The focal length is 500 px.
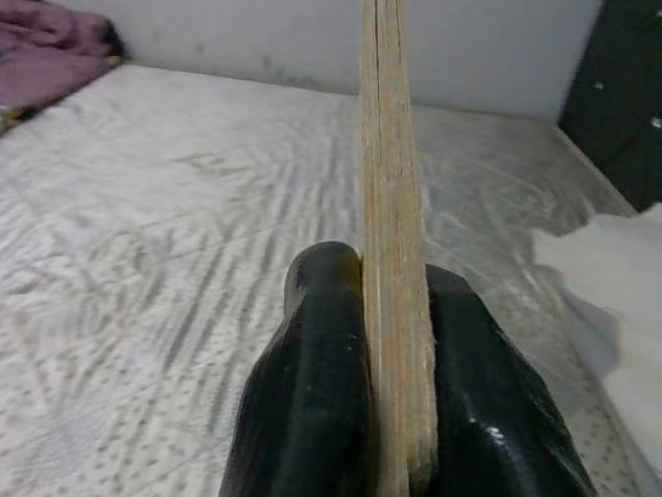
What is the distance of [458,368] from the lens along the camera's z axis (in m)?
0.062

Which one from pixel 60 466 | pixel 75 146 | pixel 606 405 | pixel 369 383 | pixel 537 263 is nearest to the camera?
pixel 369 383

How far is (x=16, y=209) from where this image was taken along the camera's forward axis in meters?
0.780

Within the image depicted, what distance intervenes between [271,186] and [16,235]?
409mm

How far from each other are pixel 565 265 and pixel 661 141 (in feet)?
1.574

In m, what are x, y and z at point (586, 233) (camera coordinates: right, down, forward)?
(0.383, -0.022, 0.726)

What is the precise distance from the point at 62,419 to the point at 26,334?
13.9cm

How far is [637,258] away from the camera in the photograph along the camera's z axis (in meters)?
0.627

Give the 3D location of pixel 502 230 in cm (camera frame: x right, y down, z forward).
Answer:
(31.5, -3.4, 89.8)

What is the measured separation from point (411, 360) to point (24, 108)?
121.4cm

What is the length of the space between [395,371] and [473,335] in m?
0.013

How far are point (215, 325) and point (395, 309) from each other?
0.579 meters

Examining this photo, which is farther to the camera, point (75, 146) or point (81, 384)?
point (75, 146)

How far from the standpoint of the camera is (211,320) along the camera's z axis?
62.6 cm

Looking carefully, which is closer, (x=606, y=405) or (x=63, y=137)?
(x=606, y=405)

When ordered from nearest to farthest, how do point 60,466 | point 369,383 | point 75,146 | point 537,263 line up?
point 369,383 → point 60,466 → point 537,263 → point 75,146

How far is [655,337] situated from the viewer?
52.1 centimetres

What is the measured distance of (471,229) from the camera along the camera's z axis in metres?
0.889

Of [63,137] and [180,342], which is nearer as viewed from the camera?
[180,342]

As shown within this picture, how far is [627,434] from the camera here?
49.8 cm

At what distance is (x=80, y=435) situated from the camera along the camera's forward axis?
483 mm

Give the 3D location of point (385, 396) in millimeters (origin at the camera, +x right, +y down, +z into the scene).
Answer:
(7, 19, 62)

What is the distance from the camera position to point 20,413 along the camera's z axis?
1.627ft
